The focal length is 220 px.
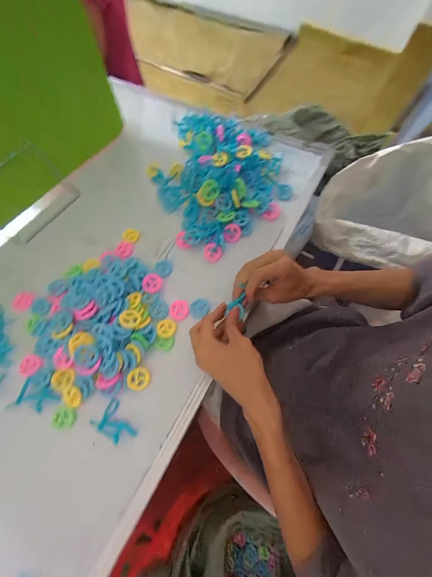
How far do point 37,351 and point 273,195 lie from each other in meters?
0.47

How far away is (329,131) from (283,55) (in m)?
0.64

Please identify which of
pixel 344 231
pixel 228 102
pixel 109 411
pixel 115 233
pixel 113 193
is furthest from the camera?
pixel 228 102

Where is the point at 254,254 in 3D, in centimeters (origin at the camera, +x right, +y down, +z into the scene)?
(6.8, -5.8, 39.9)

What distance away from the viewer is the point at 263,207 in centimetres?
41.8

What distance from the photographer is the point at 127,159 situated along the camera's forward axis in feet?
1.98

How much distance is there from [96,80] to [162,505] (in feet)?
2.62

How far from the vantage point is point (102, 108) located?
49.8cm

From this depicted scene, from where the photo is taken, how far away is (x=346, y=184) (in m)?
0.48

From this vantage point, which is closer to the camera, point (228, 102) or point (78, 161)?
point (78, 161)

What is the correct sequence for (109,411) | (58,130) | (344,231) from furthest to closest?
(58,130), (344,231), (109,411)

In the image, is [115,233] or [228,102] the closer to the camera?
[115,233]

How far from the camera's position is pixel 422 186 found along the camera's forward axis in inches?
20.46

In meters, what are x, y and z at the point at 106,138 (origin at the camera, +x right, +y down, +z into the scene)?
(-0.263, -0.353, 0.560)

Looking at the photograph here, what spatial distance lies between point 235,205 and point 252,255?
9.1cm

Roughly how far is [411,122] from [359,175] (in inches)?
38.44

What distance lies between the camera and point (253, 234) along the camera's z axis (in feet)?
1.33

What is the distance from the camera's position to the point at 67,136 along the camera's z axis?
1.835ft

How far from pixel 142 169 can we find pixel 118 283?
0.42 m

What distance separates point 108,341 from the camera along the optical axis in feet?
0.99

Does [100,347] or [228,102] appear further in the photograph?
[228,102]

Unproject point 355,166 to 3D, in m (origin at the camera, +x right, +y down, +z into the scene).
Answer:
(0.276, -0.237, 0.464)

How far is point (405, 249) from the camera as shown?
0.41m
